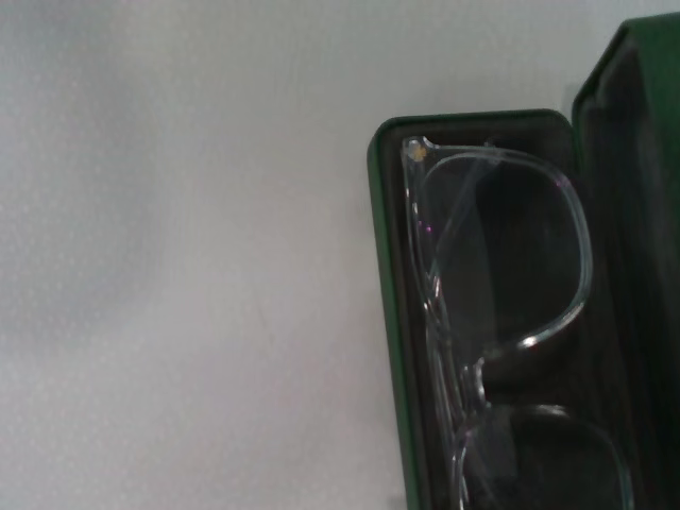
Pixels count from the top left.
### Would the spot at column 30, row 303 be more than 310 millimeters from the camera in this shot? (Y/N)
N.

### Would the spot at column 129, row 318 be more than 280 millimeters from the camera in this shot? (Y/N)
N.

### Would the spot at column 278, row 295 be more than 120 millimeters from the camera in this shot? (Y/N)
Y.

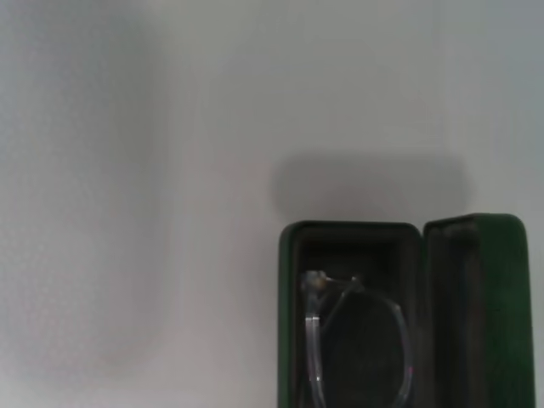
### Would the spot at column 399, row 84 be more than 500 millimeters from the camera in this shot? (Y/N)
N.

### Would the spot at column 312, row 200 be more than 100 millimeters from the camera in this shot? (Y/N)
Y.

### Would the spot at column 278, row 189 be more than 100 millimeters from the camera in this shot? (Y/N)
Y.

